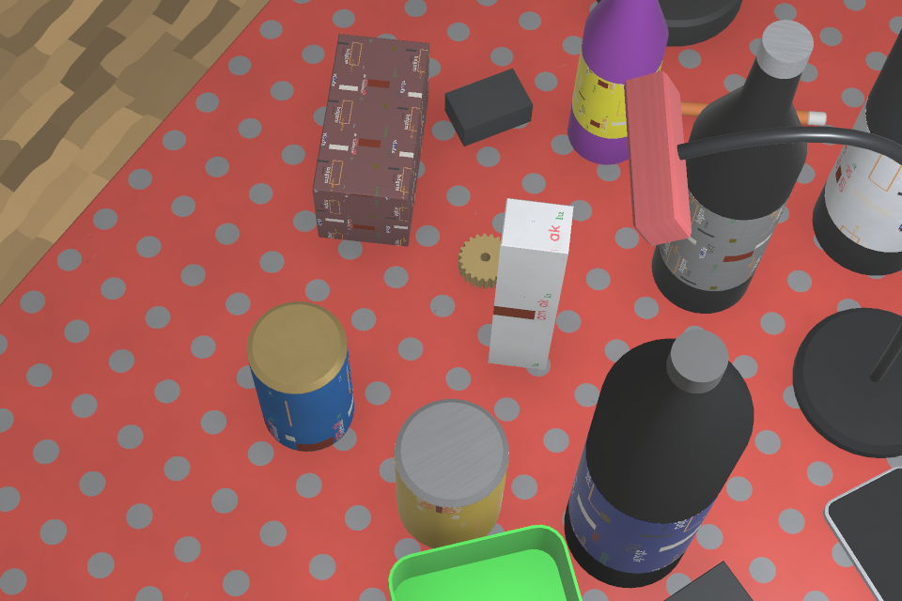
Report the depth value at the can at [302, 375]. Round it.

approximately 39 in

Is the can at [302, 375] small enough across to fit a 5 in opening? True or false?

true

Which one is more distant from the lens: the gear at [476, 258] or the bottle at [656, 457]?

the gear

